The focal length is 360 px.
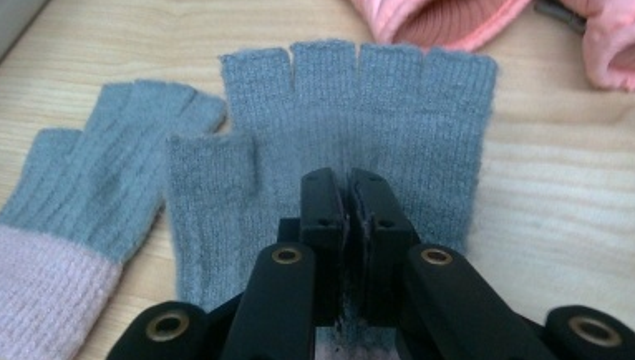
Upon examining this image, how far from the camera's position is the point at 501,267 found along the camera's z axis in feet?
0.48

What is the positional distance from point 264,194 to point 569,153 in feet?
0.47

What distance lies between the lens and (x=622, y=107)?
0.17 meters

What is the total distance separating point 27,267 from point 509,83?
250 millimetres

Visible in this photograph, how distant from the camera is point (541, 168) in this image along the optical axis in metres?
0.17

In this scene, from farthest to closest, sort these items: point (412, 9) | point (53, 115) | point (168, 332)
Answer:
point (53, 115), point (412, 9), point (168, 332)

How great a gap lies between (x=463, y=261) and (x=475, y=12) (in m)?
0.16

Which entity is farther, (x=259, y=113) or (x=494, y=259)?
(x=494, y=259)

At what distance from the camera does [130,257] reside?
17.4cm

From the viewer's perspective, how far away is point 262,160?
11.6 centimetres

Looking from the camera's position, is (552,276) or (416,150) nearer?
(416,150)

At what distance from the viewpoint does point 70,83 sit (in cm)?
24.2

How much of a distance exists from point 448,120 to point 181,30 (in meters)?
0.21

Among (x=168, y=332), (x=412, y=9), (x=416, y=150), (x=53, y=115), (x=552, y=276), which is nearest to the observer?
(x=168, y=332)

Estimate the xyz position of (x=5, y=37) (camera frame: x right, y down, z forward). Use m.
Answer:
(-0.238, -0.109, 0.266)

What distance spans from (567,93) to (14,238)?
0.924ft

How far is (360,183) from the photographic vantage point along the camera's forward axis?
0.09 m

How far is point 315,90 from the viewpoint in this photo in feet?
0.38

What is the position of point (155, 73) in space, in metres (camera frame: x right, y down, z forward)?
(-0.107, -0.070, 0.234)

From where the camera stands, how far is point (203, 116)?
0.20 m

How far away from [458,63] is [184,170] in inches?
3.71

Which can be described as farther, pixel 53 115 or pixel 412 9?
pixel 53 115

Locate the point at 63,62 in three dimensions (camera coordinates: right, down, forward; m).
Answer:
(-0.185, -0.086, 0.255)
